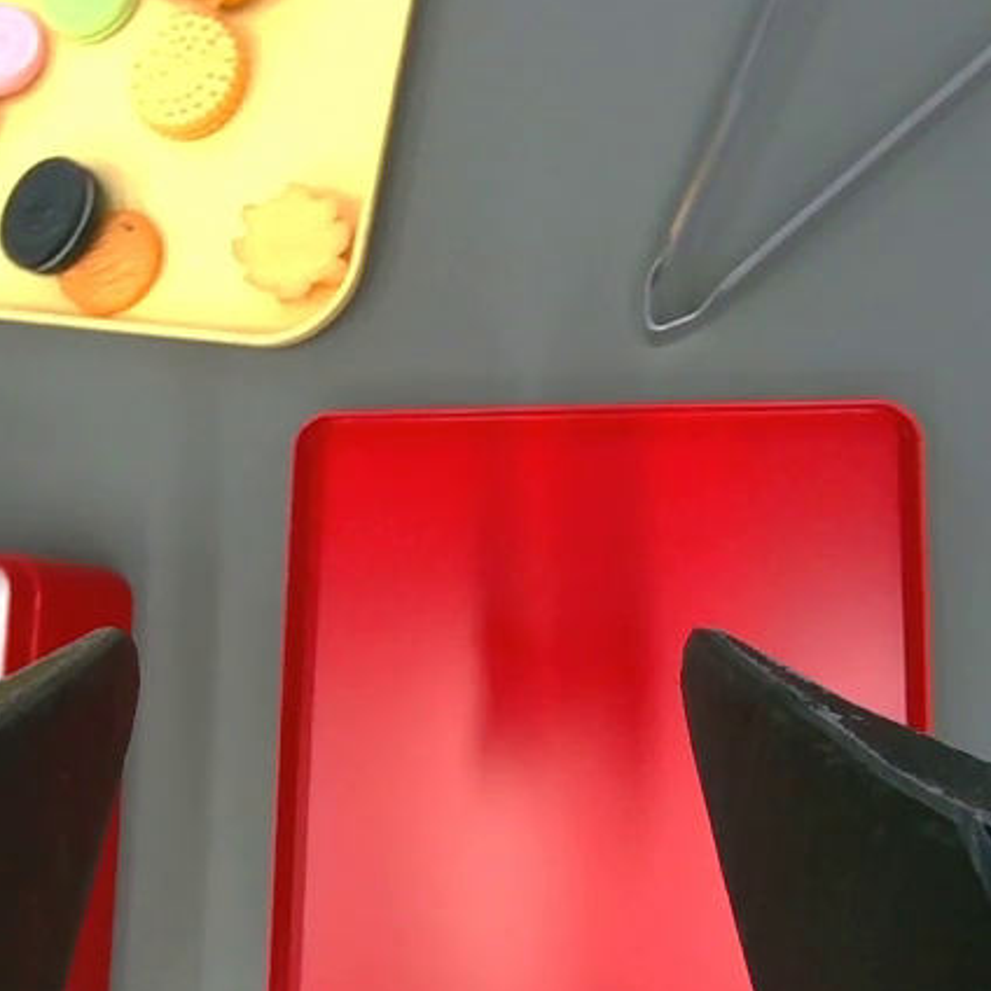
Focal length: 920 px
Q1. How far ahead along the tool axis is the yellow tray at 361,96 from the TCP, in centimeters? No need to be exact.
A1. 26 centimeters

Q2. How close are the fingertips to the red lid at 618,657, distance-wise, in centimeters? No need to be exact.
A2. 16 centimeters

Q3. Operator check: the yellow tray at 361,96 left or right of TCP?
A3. left

